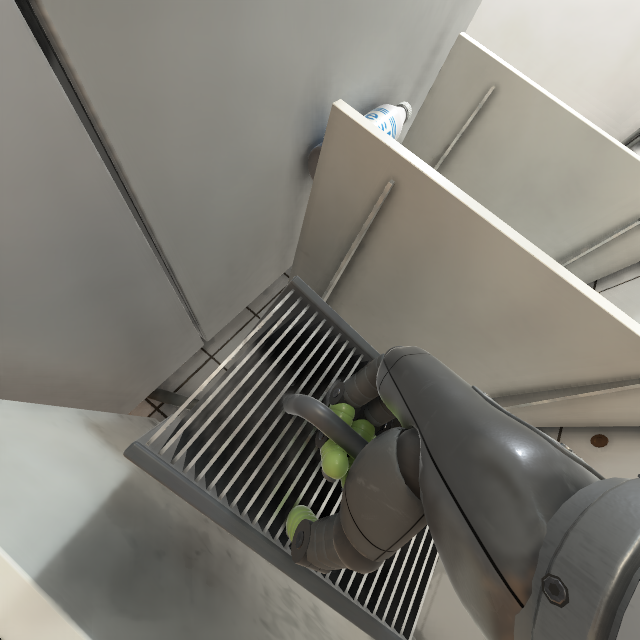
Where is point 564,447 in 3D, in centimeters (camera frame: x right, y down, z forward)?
(6.3, 3.3, 6.8)

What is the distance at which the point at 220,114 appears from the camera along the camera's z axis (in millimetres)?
242

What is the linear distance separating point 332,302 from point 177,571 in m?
0.510

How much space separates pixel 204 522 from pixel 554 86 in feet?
5.831

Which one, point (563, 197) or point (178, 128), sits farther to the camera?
point (563, 197)

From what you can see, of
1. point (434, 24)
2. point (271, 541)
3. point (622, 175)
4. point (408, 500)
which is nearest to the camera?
point (408, 500)

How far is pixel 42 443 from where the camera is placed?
8.27 inches

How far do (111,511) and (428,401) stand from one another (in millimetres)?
256

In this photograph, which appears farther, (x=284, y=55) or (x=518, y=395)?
(x=518, y=395)

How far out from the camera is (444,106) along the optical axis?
583mm

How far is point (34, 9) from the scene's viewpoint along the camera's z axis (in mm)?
130

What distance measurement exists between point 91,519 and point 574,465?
267 mm

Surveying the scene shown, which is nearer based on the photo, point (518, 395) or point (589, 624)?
point (589, 624)

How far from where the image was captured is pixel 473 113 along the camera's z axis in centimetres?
55.2

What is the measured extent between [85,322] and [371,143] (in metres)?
0.380

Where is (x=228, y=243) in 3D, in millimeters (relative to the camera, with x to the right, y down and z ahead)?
(-138, -115, 398)

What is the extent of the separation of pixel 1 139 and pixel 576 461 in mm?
283

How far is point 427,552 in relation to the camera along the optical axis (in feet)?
0.597

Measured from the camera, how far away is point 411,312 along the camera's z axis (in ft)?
1.595

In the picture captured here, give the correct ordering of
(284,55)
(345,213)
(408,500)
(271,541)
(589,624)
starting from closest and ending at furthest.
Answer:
1. (589,624)
2. (408,500)
3. (271,541)
4. (284,55)
5. (345,213)

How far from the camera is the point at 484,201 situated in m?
0.663

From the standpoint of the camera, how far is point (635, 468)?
339 millimetres

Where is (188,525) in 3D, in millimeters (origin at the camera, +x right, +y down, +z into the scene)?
(-137, 214, 276)
